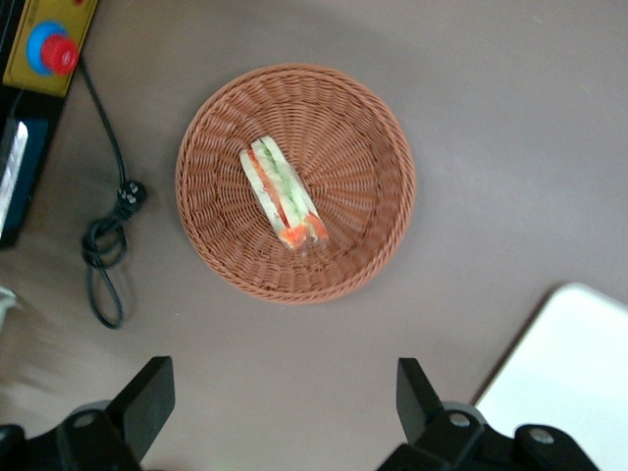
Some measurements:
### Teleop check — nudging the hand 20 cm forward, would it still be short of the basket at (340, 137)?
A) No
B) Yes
B

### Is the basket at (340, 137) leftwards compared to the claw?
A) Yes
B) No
B

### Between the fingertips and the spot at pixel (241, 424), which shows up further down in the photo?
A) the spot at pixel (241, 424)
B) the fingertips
A

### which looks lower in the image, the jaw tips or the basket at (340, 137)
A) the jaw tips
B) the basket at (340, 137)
A

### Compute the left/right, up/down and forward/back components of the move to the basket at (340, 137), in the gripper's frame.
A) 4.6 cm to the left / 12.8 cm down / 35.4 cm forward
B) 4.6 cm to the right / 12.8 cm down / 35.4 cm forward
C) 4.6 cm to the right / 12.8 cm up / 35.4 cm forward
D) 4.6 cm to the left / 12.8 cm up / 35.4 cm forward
C

